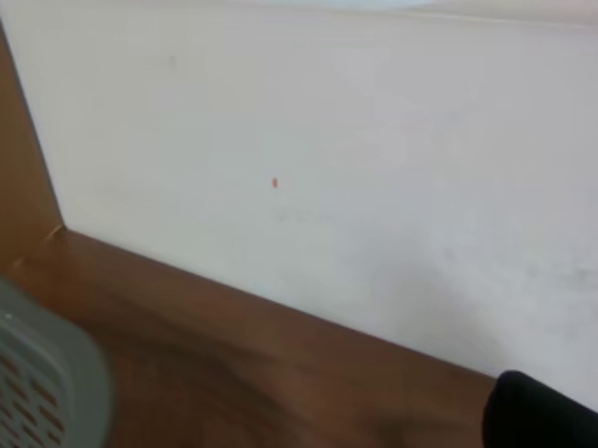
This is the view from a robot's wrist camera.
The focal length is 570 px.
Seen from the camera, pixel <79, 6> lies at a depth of fifty-five centimetres.
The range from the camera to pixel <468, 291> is fifty-six centimetres.
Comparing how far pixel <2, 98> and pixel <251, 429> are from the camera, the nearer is pixel <251, 429>.
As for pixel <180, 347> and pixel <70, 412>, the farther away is pixel <180, 347>.
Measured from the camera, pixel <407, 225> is fifty-five centimetres away.
